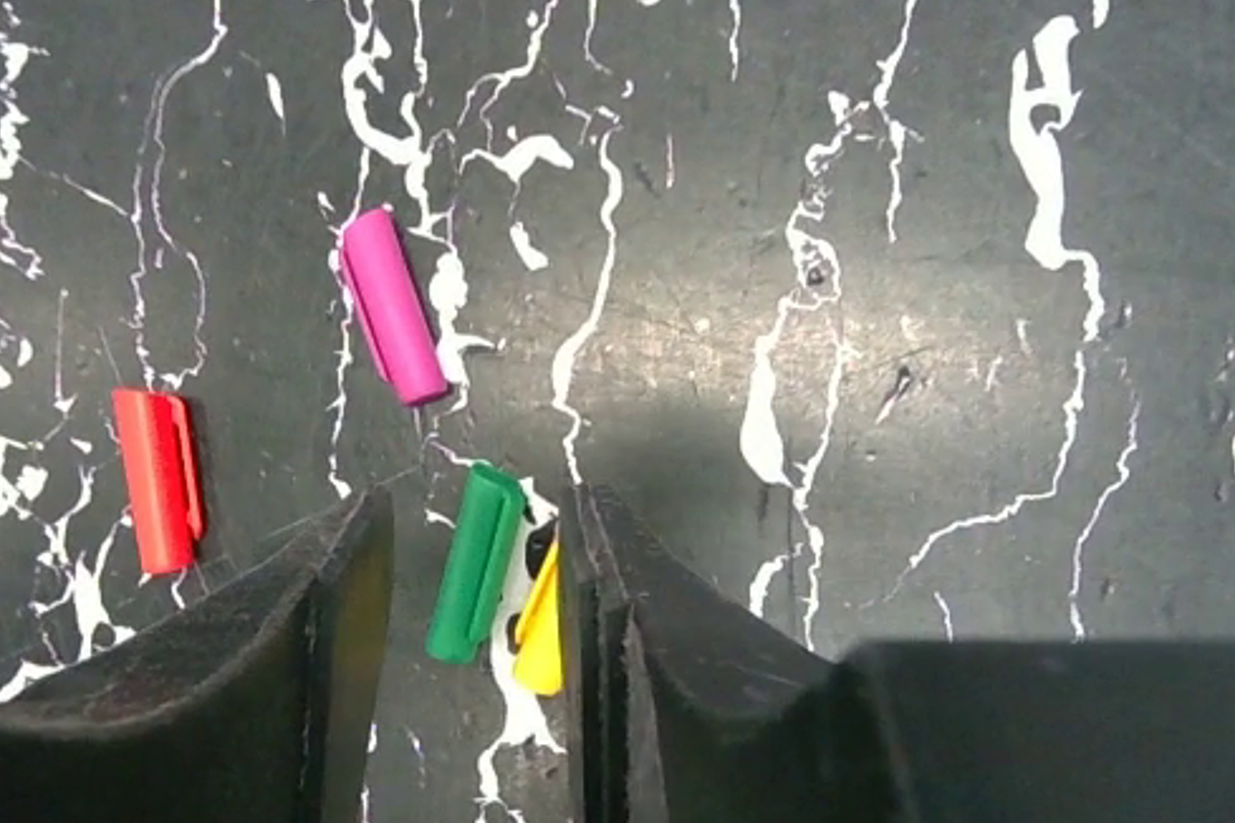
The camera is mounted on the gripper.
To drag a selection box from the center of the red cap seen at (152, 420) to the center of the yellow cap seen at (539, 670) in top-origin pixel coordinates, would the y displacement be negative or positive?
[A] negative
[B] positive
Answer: B
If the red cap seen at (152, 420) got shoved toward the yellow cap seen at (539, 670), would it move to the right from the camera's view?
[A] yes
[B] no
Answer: A
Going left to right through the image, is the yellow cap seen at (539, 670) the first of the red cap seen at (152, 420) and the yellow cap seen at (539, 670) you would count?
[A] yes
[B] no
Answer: B
